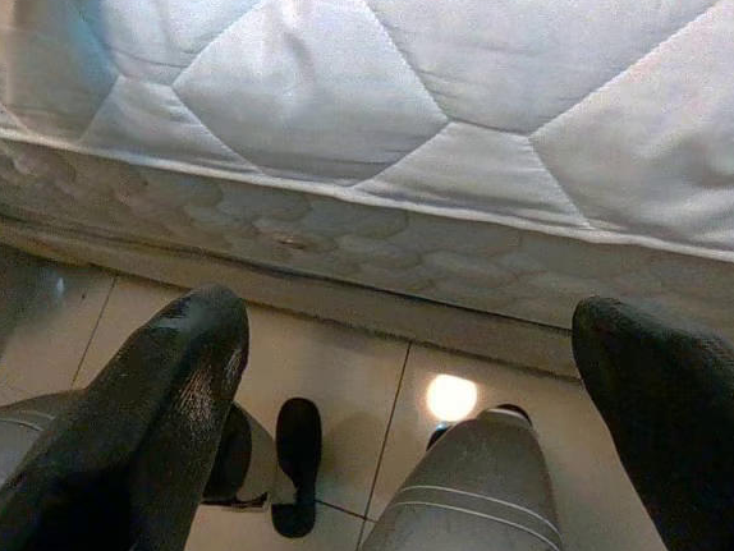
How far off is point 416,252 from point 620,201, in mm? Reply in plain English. roughly 158mm
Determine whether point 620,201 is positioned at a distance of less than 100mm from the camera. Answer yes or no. No
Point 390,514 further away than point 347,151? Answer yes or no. No
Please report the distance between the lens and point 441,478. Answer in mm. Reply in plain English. 238mm, roughly.
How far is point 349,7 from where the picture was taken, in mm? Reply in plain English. It's roughly 226mm from the lens.
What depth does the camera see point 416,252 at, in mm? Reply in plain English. That's 364mm.
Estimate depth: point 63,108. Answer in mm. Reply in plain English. About 321mm.
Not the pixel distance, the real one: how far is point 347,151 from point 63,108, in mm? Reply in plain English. Straight line: 191mm.
